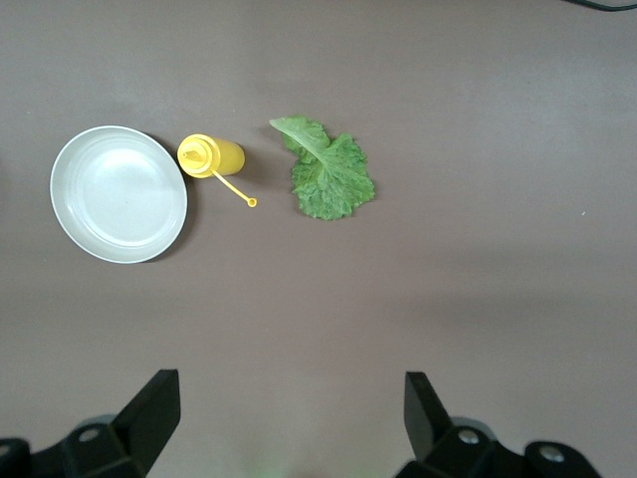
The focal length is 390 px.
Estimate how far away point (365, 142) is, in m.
0.551
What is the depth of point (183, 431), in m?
0.657
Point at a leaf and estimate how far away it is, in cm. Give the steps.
Pixel: (332, 184)
Endpoints: (311, 119), (343, 216)
Apparent size = sqrt((343 - 311)^2 + (216 - 119)^2) = 102 px
True size ≈ 14.3 cm
Depth = focal length * true size / apparent size = 390 * 14.3 / 102 = 54.7 cm
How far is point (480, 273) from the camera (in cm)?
58.6
